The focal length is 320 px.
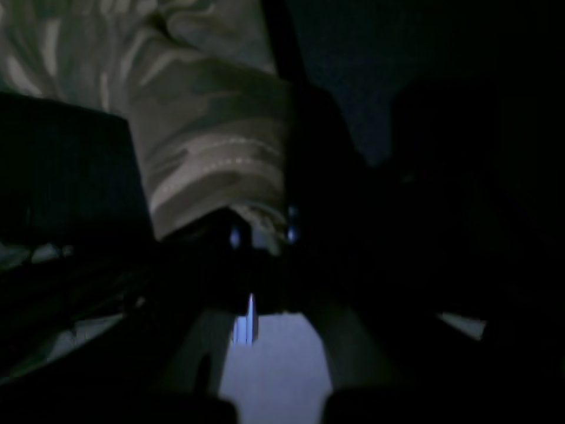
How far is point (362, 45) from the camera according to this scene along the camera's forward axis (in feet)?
0.474

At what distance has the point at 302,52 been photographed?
0.486 ft

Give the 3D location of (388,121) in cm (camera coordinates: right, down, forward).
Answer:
(4.8, -4.1, 14.8)

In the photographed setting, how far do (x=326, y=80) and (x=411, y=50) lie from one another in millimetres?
38

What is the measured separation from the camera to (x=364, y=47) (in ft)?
0.474

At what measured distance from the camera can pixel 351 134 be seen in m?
0.152

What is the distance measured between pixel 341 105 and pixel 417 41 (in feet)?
0.134

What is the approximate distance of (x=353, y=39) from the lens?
0.475ft

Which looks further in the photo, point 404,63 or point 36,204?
point 36,204

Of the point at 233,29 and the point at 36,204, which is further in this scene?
the point at 36,204

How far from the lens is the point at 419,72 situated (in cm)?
14.2

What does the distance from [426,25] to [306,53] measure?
5.2cm

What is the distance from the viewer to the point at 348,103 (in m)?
0.150

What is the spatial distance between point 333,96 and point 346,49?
0.021 m

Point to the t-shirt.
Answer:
(209, 147)

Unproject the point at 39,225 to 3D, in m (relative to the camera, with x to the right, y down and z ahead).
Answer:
(-0.154, 0.009, 0.200)

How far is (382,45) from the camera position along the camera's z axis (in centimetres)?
14.3
